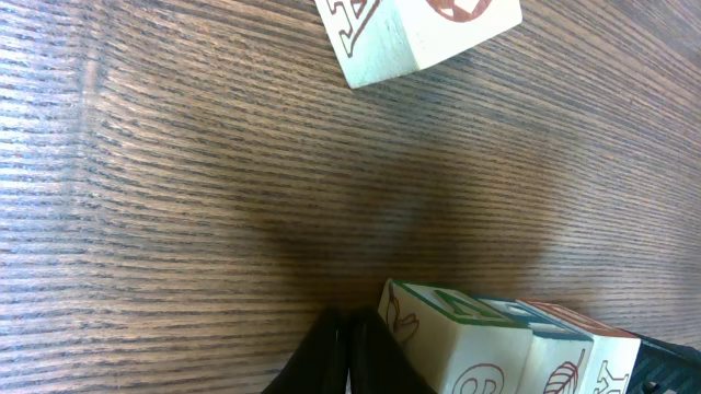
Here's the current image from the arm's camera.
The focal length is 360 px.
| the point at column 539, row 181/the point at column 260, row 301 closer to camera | The point at column 260, row 301. |
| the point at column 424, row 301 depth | 9.1 centimeters. |
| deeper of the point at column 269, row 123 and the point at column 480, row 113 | The point at column 480, row 113. |
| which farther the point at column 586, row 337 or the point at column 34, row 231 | The point at column 586, row 337. |
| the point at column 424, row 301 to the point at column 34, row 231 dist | 8.5 centimeters. |
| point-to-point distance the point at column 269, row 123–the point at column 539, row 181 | 10.0 centimeters. |
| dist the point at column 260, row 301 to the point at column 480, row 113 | 8.6 centimeters. |
